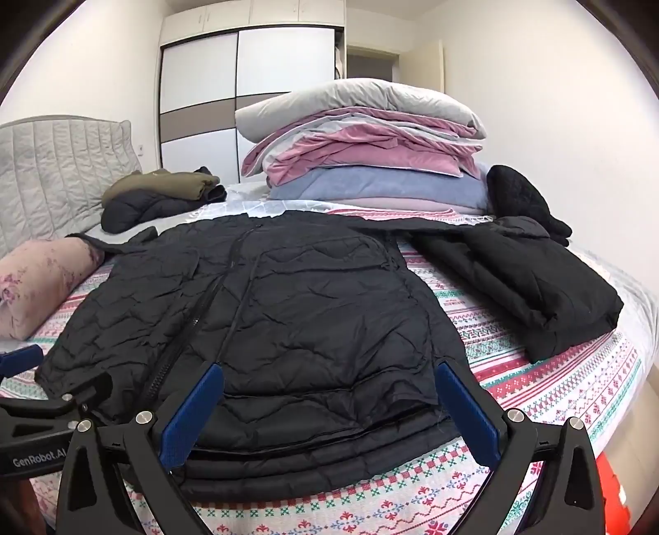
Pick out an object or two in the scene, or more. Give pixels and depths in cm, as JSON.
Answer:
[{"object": "wardrobe", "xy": [247, 91], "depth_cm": 161.3}, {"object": "folded black garment", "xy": [536, 288], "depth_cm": 24.7}]

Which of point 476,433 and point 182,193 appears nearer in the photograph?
point 476,433

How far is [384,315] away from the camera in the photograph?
0.261m

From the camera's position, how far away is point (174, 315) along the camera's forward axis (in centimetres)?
25.6

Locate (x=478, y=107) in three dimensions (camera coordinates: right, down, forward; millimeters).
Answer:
(1222, -1446, 1418)

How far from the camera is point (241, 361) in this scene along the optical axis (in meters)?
0.218

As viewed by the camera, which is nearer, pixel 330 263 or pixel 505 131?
pixel 330 263

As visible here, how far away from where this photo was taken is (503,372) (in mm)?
236

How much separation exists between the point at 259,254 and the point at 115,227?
0.808 metres

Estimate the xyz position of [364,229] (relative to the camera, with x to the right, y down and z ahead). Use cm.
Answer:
(7.2, -11.0, 50.0)

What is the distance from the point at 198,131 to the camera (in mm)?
1666

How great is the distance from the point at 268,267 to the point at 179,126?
6.999 ft

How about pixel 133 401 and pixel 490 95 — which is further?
pixel 490 95

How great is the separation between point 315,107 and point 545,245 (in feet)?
2.511

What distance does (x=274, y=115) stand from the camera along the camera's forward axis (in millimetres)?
698

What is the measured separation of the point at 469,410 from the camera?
72 mm

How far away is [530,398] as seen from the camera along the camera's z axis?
7.79 inches

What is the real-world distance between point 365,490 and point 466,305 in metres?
0.302
